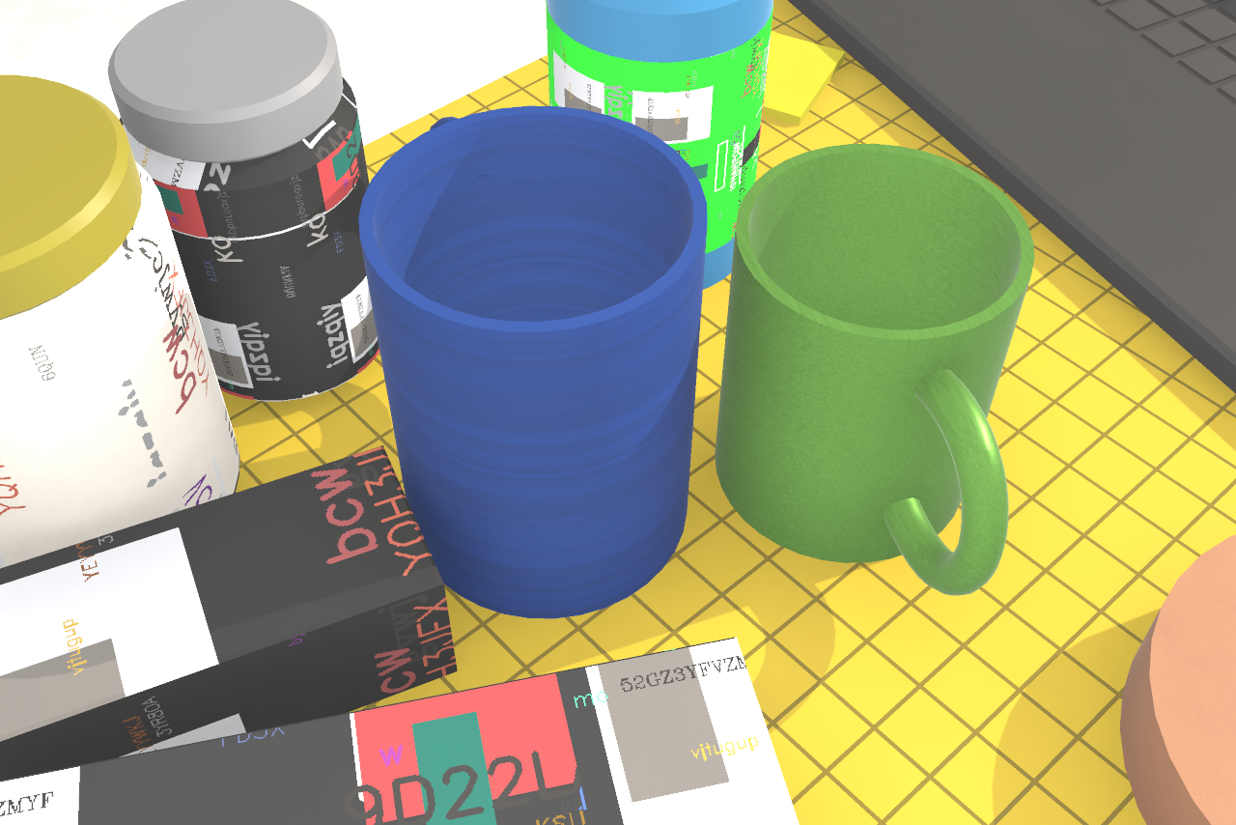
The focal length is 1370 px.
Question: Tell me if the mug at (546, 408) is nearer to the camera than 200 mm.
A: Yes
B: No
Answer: B: No

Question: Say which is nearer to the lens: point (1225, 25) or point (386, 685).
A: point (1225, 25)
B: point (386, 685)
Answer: B: point (386, 685)

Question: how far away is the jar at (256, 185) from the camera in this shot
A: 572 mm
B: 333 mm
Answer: B: 333 mm

